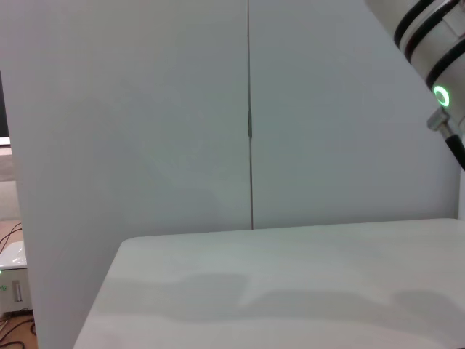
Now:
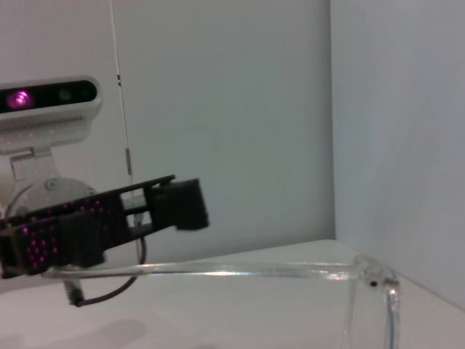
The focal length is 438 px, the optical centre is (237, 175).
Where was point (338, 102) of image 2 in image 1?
out of view
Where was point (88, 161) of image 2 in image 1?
[213, 121]
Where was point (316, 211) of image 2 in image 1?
[437, 187]
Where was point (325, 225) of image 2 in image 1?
[446, 203]
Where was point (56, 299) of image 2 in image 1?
[181, 247]
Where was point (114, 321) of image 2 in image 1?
[239, 268]
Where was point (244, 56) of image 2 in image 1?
[372, 18]
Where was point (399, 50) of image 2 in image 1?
out of view
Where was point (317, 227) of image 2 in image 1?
[438, 205]
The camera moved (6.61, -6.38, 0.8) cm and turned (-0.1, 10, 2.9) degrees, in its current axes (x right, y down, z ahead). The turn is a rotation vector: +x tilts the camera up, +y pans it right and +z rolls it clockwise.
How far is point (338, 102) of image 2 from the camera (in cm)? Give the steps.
In image 1: out of view, so can't triangulate
Estimated depth: about 77.0 cm
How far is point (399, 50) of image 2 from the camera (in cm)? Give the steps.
In image 1: out of view, so can't triangulate
Estimated depth: about 60.2 cm
